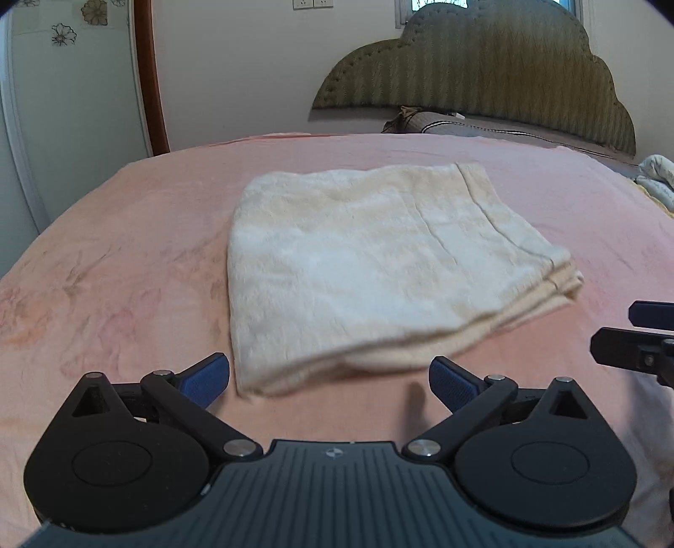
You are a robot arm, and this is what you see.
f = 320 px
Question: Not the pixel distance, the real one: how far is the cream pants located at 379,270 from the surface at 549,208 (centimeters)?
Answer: 31.2cm

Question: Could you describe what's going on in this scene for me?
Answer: A folded cream-coloured piece of fabric lies on a bed covered in a pink, faintly patterned sheet. Behind it are a scalloped, padded headboard and a pale wall, with a frosted panel decorated with flowers on the left. Dark gripper parts with blue-tipped fingers reach in from the bottom and the right edge.

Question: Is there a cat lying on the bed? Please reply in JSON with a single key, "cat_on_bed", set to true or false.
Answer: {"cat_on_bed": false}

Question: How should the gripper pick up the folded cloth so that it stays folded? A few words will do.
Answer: Grip all the layers together, gently.

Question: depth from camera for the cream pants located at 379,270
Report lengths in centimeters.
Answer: 21.4cm

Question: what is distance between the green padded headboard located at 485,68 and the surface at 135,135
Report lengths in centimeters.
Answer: 165.7cm

